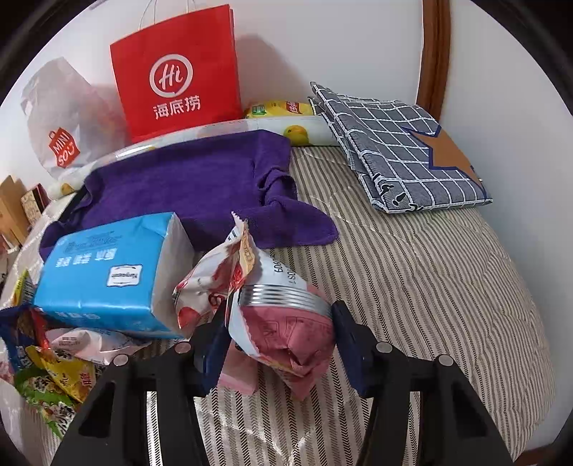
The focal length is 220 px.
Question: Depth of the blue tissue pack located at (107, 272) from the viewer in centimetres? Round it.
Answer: 11 centimeters

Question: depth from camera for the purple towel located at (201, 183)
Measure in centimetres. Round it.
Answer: 27 centimeters

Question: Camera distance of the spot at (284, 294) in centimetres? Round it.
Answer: 9 centimeters

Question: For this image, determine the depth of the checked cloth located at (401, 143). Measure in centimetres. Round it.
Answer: 29 centimeters

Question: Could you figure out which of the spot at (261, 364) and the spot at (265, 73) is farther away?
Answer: the spot at (265, 73)

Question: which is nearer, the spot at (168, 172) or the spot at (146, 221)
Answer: the spot at (146, 221)

